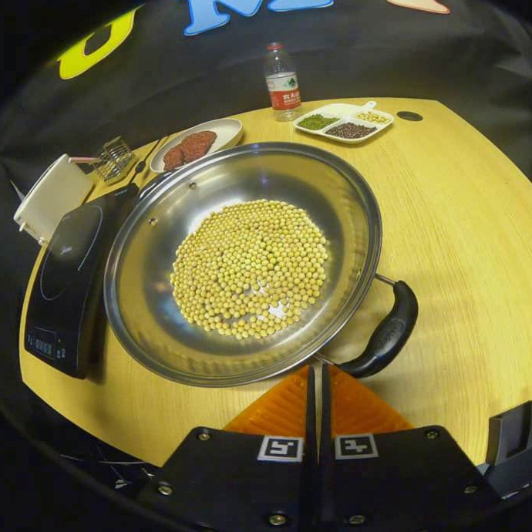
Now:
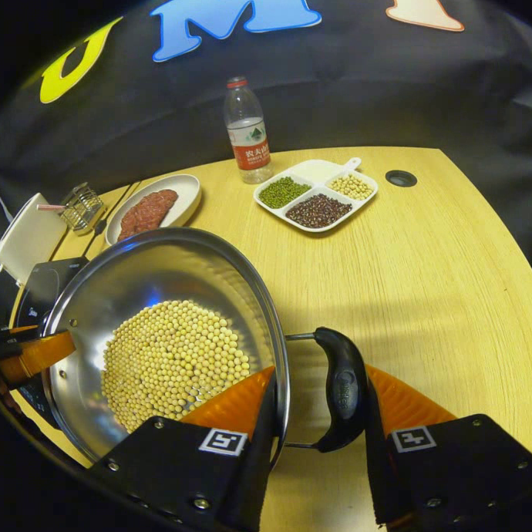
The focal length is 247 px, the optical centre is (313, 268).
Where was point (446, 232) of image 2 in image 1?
[452, 147]
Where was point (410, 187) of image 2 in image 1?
[418, 121]
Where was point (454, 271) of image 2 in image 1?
[463, 168]
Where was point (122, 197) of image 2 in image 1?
[155, 146]
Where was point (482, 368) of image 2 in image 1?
[503, 228]
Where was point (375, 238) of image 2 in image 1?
[399, 148]
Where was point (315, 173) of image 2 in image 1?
[340, 111]
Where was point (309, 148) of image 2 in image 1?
[327, 98]
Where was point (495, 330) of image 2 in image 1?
[504, 205]
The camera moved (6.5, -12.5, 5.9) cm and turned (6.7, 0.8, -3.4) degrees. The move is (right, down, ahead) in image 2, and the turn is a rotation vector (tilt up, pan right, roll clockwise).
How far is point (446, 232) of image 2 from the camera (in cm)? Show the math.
Match in image 1: (452, 147)
Lens distortion: too large to triangulate
Depth by eye ≈ 29.5 cm
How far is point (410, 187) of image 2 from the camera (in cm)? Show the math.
Match in image 1: (418, 121)
Lens distortion: too large to triangulate
Depth by eye ≈ 36.4 cm
